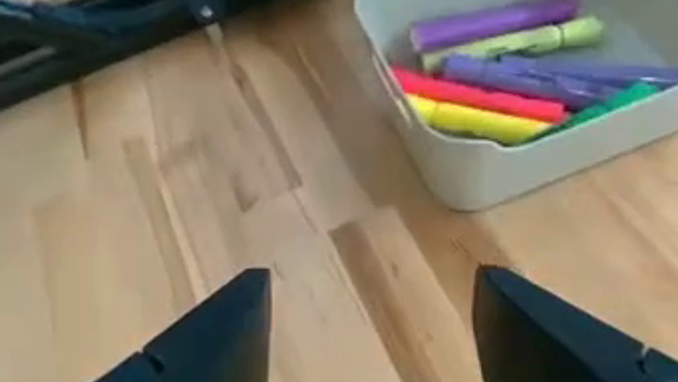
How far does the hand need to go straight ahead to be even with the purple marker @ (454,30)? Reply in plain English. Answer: Around 34.2 cm to go.
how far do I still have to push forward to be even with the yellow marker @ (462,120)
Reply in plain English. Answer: Roughly 29.3 cm ahead of the tips.
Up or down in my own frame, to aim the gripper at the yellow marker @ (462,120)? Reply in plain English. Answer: You'd move down.
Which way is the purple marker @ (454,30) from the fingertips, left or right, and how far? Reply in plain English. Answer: Close to 8.1 cm right.
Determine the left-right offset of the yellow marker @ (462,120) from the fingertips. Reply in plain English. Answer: Probably 8.0 cm right.
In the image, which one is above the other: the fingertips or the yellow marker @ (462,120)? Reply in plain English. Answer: In the image, the yellow marker @ (462,120) is above the fingertips.
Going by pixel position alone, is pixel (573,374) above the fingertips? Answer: No.
